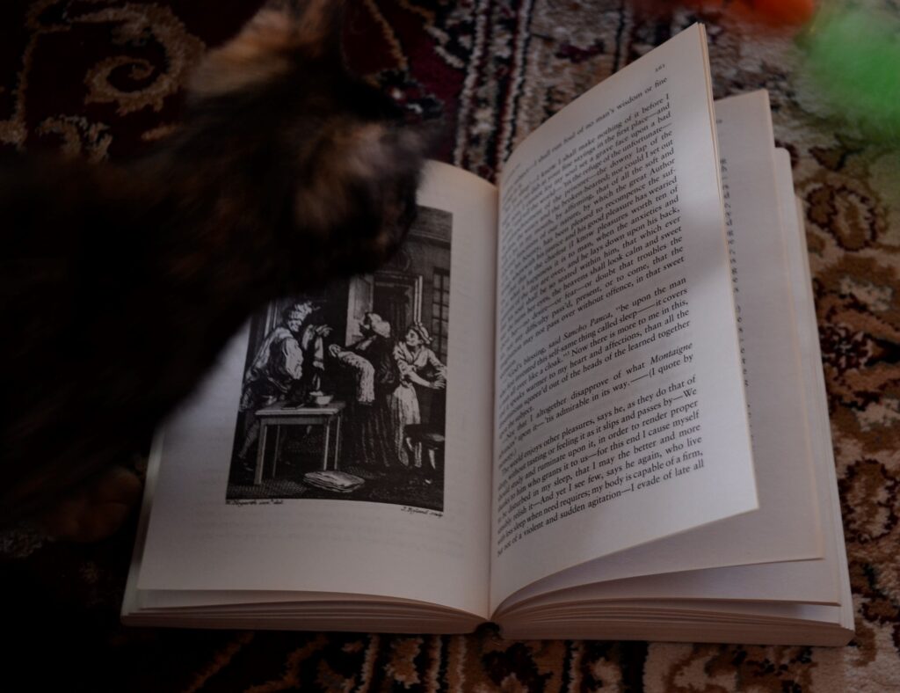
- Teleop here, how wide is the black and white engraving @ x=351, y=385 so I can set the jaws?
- 3.1 inches
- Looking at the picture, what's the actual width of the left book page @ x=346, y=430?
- 4.4 inches
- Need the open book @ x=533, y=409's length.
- 10.0 inches
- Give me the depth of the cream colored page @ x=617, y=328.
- 20.3 inches
